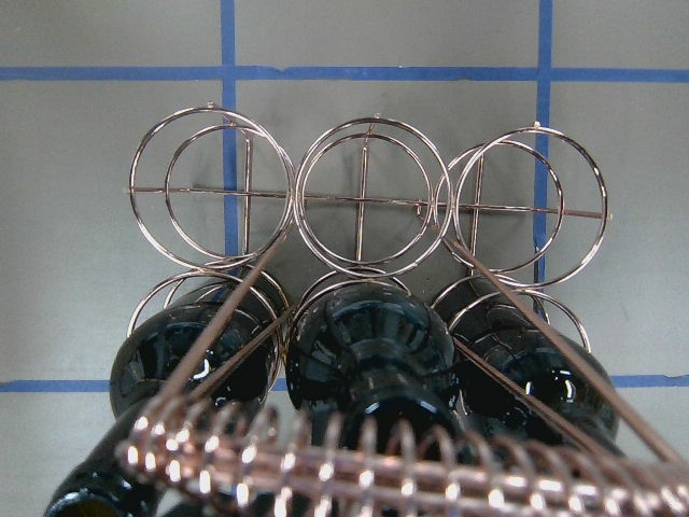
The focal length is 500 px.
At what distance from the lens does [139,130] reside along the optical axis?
0.372m

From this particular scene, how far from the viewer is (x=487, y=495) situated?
0.352 feet

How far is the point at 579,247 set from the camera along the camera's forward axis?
388mm

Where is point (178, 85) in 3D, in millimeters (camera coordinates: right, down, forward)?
(-128, -126, 369)

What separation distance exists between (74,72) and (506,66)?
32.1 cm

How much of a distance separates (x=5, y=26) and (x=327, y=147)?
9.95 inches

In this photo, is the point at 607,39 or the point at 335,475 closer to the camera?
the point at 335,475

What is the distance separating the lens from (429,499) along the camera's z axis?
10.8cm

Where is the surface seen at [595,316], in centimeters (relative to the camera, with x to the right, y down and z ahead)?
(19.4, 4.8, 39.4)

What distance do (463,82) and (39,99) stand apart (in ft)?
1.039

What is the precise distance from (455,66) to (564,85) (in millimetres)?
84

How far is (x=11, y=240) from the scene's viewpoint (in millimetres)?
379

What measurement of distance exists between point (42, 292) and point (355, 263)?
0.243 meters

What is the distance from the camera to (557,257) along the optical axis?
38.9cm

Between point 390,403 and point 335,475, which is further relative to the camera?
point 390,403

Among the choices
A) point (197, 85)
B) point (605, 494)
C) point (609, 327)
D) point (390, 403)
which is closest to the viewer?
point (605, 494)

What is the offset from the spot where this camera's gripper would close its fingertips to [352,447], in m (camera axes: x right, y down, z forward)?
(-0.010, -0.007, -0.021)

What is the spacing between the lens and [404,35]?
1.210ft

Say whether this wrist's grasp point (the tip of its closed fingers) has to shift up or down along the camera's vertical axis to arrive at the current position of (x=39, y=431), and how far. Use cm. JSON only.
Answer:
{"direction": "down", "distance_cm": 8.0}

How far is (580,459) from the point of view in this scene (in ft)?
0.447

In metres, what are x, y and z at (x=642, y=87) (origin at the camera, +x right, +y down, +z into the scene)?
(0.221, -0.127, 0.376)

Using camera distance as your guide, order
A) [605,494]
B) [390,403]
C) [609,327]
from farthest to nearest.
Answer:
[609,327] → [390,403] → [605,494]

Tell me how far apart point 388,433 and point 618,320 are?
1.055ft

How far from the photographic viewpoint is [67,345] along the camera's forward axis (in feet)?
1.272

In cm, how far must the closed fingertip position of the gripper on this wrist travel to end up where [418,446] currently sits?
1.9

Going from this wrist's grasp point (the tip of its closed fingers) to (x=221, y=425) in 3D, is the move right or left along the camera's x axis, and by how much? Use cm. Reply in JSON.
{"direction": "left", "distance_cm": 3.9}

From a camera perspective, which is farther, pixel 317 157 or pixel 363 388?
pixel 317 157
